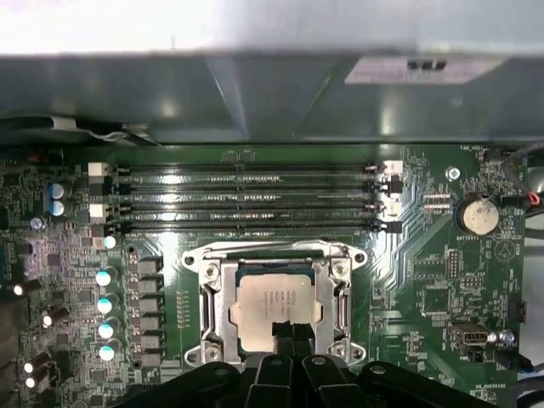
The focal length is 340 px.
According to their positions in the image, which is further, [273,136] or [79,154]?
[79,154]

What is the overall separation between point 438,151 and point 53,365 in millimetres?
242

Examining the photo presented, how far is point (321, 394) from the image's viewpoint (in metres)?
0.094

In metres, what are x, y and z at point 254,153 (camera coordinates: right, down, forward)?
(-0.009, -0.030, 0.183)

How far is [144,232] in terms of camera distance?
0.608ft

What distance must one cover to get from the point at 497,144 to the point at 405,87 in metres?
0.135

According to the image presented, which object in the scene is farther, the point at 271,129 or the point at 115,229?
the point at 115,229

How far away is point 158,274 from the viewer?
0.614 ft

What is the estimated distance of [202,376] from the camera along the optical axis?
0.104 meters

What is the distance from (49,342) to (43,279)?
3.6cm

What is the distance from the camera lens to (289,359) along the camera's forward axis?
0.376 feet

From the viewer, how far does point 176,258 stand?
187mm

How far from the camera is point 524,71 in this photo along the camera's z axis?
7.6cm

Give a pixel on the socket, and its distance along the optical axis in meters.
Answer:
[276, 302], 0.182 meters

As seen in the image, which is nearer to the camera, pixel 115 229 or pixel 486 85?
pixel 486 85

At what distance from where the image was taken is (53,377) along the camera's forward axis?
182 mm

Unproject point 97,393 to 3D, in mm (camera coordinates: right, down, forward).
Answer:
(-101, 107, 192)

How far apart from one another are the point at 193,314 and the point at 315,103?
0.139m

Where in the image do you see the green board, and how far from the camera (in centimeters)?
(426, 255), 19.1 centimeters
